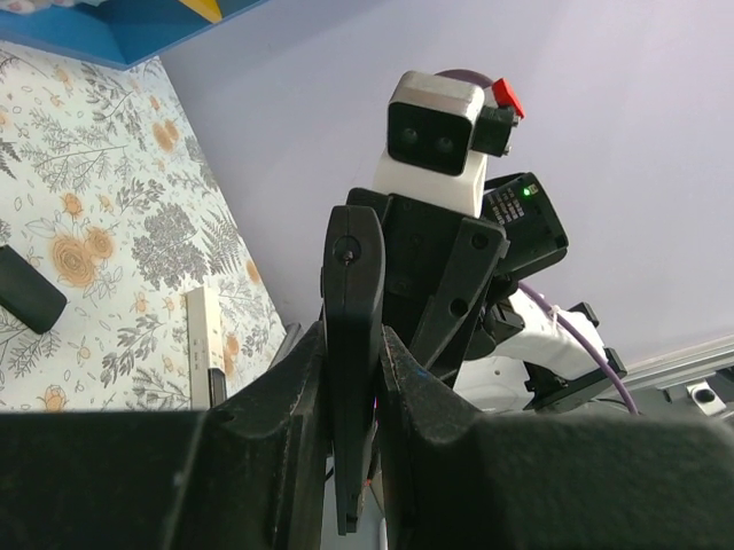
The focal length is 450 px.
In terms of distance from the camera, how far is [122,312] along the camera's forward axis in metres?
0.397

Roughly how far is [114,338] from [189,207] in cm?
25.8

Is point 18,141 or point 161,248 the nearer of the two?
point 18,141

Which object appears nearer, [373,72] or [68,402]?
[68,402]

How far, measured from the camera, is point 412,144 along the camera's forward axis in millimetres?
225

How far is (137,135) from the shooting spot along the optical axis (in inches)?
20.60

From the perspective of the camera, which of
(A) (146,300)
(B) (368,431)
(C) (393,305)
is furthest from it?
(A) (146,300)

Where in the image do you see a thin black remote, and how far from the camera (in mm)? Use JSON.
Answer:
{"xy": [350, 275], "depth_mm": 96}

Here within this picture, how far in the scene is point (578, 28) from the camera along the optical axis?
659 millimetres

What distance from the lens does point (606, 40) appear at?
0.661 m

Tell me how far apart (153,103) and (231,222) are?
0.199m

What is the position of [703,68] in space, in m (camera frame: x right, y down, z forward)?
(0.513, -0.314, 0.661)

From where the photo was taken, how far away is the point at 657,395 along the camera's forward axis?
792mm

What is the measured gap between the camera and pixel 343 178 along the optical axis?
0.746 metres

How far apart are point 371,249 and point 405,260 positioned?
133mm

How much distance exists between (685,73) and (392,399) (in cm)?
82.4

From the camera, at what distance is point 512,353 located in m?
0.430

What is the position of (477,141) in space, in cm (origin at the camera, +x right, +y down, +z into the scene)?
(5.7, -6.5, 21.2)
